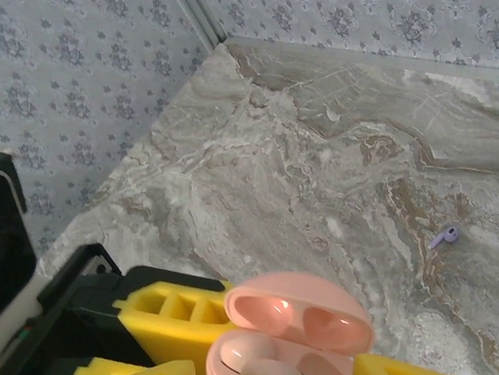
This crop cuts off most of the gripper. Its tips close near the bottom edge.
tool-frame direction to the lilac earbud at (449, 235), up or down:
down
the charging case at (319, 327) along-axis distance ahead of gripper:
0.9 inches
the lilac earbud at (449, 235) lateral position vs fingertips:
right by 7.1 inches
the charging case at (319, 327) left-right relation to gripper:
right
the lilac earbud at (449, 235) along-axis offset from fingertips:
10.5 inches
